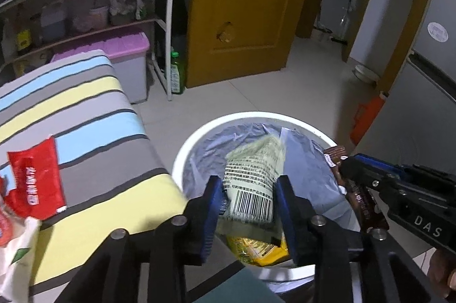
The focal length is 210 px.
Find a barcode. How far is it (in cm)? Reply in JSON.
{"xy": [252, 208], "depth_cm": 10.8}
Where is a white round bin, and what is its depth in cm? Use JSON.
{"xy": [282, 278], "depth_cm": 14.8}
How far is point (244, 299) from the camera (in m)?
0.102
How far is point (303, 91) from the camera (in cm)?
141.4
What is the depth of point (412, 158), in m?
0.439
